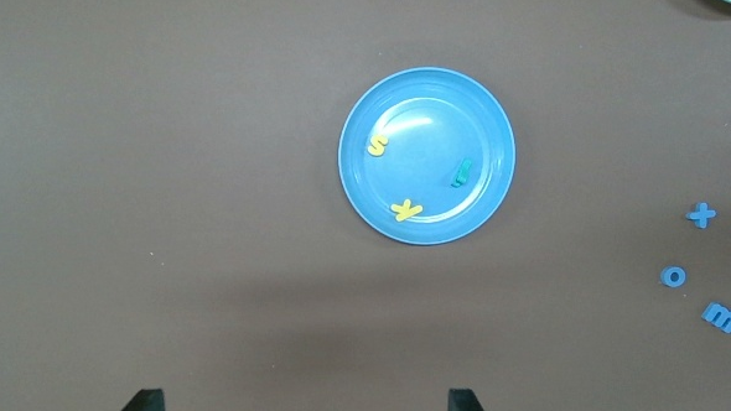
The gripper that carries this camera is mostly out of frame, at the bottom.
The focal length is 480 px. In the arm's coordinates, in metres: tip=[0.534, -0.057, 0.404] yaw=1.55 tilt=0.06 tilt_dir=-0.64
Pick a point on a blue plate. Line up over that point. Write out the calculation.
Blue plate: at (426, 157)
Where the gripper would land: (341, 224)
Offset right in the picture ~ 0.100 m
Offset up in the picture ~ 0.076 m
Picture right, in the arm's axes = (cos(yaw), sin(yaw)) = (cos(1.55), sin(1.55)) = (0.021, 1.000)
Picture up, in the arm's axes = (-sin(yaw), cos(yaw)) = (-1.000, 0.021)
Move = offset right * picture right + offset up * picture up = 0.100 * (0.021, 1.000) + 0.076 * (-1.000, 0.021) = (-0.074, 0.102) m
Goal = tip + move = (0.534, -0.057) + (-0.074, 0.102) = (0.460, 0.045) m
Length of the move = sqrt((-0.074)**2 + 0.102**2) = 0.126 m
Lined up already (within 0.02 m)? 0.126 >= 0.02, so no
